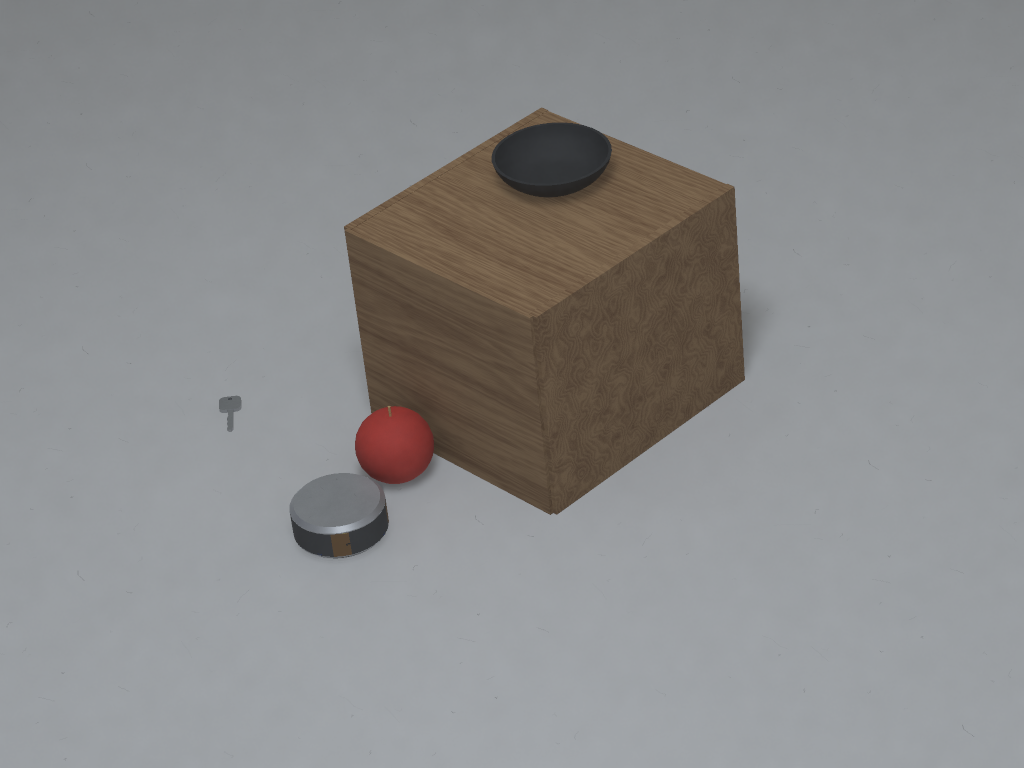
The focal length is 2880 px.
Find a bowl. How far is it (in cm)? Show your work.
Position in the image: (552, 158)
Opposite edges: (492, 159), (609, 159)
Apparent size = 609 − 492 = 117 px
Actual size ≈ 10.5 cm
Distance from the camera = focal length × actual size ÷ apparent size = 2880 × 10.5 ÷ 117 = 258.5 cm
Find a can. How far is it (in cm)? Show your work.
Position in the image: (339, 515)
Opposite edges: (292, 523), (386, 507)
Apparent size = √((386 − 292)² + (523 − 507)²) = 95 px
Actual size ≈ 8.3 cm
Distance from the camera = focal length × actual size ÷ apparent size = 2880 × 8.3 ÷ 95 = 251.6 cm
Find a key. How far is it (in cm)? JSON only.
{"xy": [230, 408], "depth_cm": 271.3}
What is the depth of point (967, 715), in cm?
228.6
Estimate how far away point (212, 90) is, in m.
3.22
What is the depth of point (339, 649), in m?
2.42
